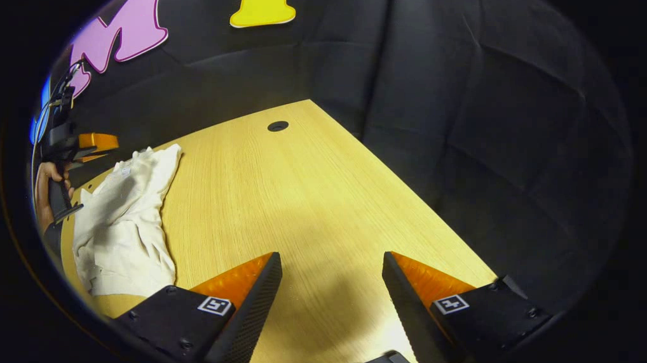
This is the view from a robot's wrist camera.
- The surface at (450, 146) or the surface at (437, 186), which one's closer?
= surface at (450, 146)
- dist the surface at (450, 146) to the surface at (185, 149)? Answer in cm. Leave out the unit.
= 76.8
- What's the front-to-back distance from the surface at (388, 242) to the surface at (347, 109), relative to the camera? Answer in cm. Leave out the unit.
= 39.1
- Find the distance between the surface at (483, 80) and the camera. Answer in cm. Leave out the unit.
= 33.9
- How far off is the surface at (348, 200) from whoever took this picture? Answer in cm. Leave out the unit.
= 29.6
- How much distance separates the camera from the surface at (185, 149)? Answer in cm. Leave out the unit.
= 45.4
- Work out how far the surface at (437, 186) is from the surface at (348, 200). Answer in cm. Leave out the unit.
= 50.6
